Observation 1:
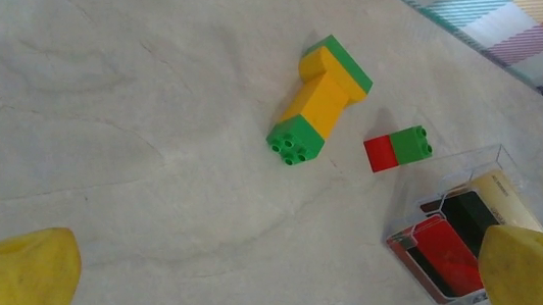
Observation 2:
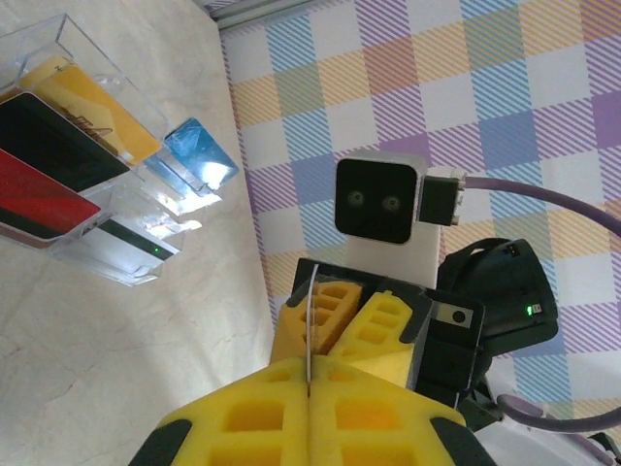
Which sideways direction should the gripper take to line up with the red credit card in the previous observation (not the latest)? right
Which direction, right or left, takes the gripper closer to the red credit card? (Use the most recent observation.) left
